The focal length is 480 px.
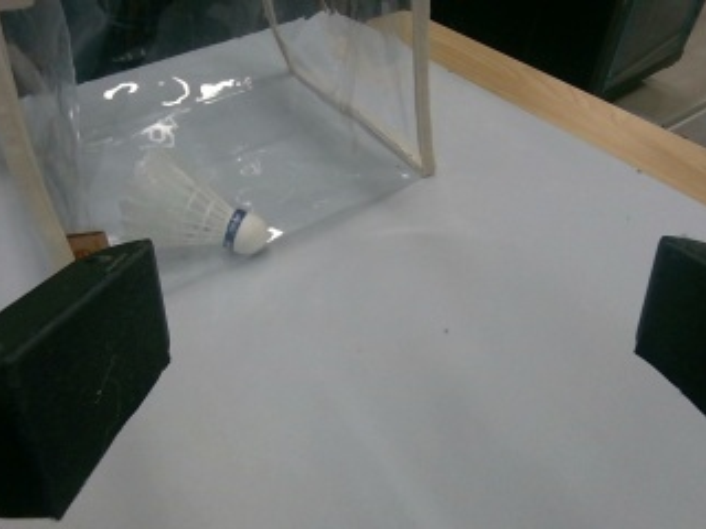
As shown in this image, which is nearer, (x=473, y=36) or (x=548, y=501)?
(x=548, y=501)

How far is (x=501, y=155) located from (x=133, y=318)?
329mm

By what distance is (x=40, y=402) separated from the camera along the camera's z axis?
0.194 ft

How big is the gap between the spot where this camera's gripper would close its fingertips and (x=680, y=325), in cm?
5.4

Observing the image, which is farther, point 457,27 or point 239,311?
point 457,27

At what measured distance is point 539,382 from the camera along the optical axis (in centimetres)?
23.5

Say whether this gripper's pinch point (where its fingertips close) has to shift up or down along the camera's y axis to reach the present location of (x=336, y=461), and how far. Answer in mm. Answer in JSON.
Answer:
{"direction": "down", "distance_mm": 82}

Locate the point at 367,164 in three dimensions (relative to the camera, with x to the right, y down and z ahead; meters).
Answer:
(0.011, -0.075, 0.359)

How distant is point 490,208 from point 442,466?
0.579ft

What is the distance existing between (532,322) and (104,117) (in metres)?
0.379

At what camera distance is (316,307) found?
0.274 meters

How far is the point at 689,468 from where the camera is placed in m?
0.203

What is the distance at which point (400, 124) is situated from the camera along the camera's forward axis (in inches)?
13.39

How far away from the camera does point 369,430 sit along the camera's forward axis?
22.4 cm

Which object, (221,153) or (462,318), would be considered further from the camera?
(221,153)

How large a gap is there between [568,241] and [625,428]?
121mm

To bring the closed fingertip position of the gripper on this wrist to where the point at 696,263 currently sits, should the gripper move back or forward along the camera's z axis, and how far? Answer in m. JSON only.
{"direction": "back", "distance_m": 0.036}

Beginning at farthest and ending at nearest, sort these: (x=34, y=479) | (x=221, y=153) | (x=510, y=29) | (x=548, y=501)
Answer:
1. (x=510, y=29)
2. (x=221, y=153)
3. (x=548, y=501)
4. (x=34, y=479)

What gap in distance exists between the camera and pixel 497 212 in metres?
0.317

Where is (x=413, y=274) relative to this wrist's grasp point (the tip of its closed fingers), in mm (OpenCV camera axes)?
(24, -1, 173)

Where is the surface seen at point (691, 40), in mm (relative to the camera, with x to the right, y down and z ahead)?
(1420, -939, 1949)

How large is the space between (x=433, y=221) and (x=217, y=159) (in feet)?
0.580

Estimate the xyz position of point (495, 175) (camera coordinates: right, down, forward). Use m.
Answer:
(0.103, -0.064, 0.343)

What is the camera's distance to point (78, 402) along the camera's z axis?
6.5 cm

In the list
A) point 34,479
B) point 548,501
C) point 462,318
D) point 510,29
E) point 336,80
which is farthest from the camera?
point 510,29

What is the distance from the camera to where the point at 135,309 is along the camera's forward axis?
0.078 meters

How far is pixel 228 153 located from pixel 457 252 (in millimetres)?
200
